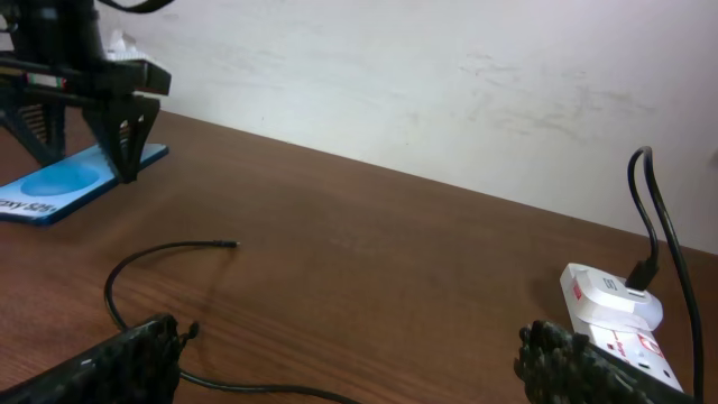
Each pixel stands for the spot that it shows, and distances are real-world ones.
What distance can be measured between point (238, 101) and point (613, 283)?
0.615m

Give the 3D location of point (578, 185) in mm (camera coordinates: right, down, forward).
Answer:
(343, -23, 558)

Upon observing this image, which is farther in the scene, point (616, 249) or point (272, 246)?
point (616, 249)

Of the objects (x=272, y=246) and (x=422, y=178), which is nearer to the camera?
(x=272, y=246)

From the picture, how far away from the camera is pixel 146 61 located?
1.153 ft

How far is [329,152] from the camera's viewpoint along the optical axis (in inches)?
25.82

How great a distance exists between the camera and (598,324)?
1.073ft

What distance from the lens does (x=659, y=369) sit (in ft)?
0.985

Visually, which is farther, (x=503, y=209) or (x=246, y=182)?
(x=503, y=209)

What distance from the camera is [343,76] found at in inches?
23.27

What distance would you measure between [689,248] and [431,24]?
52.0 cm

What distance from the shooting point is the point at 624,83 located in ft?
1.584

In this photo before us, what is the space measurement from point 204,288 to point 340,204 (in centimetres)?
22.1

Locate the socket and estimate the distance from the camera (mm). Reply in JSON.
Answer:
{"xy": [611, 309], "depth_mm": 321}

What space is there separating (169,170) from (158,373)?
0.485 m

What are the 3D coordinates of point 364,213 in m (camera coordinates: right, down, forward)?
(0.011, 0.018, 0.495)

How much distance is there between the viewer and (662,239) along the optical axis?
56.7 cm

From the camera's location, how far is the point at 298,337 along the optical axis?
0.302 m
